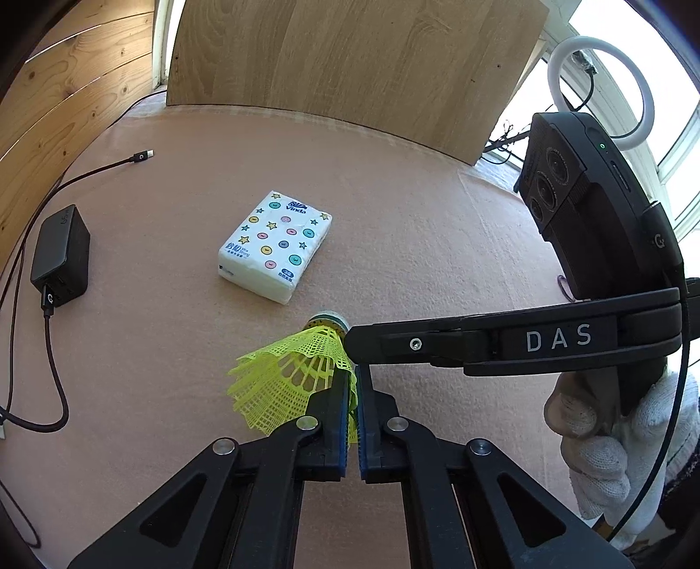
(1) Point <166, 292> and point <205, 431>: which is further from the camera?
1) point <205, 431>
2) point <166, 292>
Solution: 2
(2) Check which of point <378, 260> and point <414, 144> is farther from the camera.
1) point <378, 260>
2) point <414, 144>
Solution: 2
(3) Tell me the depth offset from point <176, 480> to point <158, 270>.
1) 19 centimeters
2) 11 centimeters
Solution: 2
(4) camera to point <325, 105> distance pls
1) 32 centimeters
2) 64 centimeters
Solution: 1
